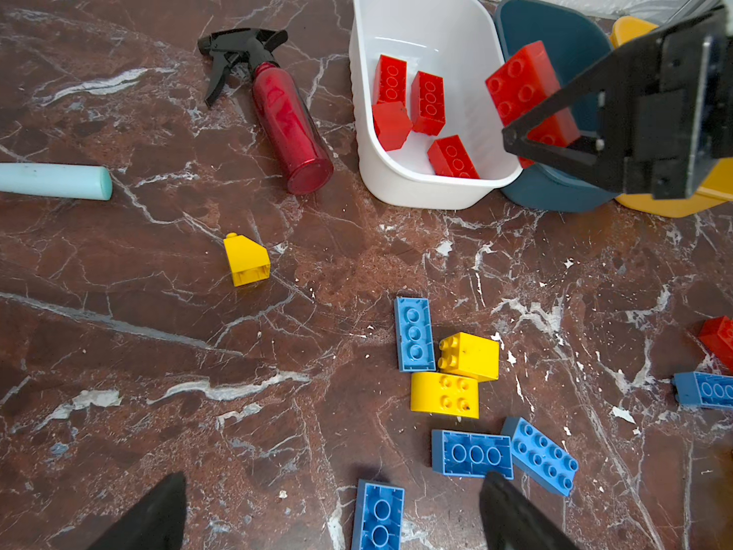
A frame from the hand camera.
Is the pale blue toy shovel offset to the right relative to the end effector? (yes/no) No.
Is the Euclidean distance from the gripper fingertips to the blue brick @ (379, 510) greater than 26 cm? (yes/no) No.
Does the blue brick @ (379, 510) need to move down or up in the image so that it reaches the pale blue toy shovel? up
Given the location of the blue lego @ (466, 456), what camera-frame translation (left/right, up/down, forward/back) would bring the pale blue toy shovel @ (50, 181) to it? Measure in cm. No need to be exact. Count left and down and forward as positive. (-33, 21, 1)
